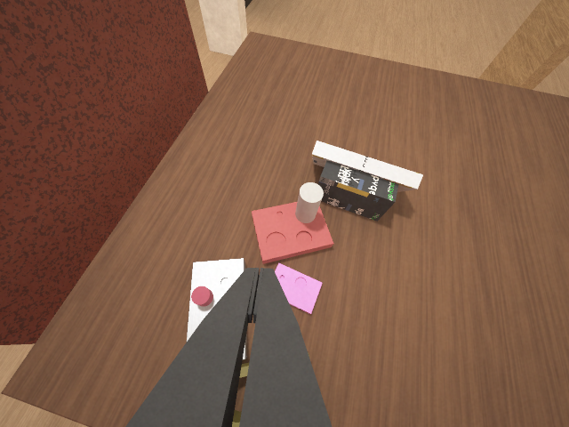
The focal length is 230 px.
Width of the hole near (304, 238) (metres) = 0.03
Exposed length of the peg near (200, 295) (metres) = 0.02
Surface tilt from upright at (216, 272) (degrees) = 90
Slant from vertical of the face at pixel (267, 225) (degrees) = 90
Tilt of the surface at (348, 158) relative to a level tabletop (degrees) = 32
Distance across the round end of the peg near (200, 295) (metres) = 0.02
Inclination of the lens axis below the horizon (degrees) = 62
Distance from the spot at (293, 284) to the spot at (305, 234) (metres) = 0.08
